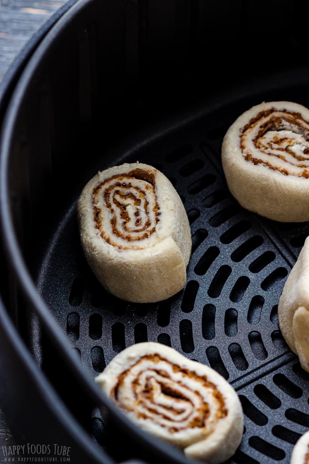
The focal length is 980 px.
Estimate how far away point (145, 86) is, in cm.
50.5
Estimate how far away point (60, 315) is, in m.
0.443
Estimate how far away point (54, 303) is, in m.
0.446
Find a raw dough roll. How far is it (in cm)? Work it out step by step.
Pixel: (134, 232)
Opposite edges: (113, 167), (156, 300)
Span in the image = √((156 - 113)² + (300 - 167)²) = 140 px
True span ≈ 6.4 cm
Distance = focal length · true span / span in the image = 980 · 6.4 / 140 = 44.8 cm
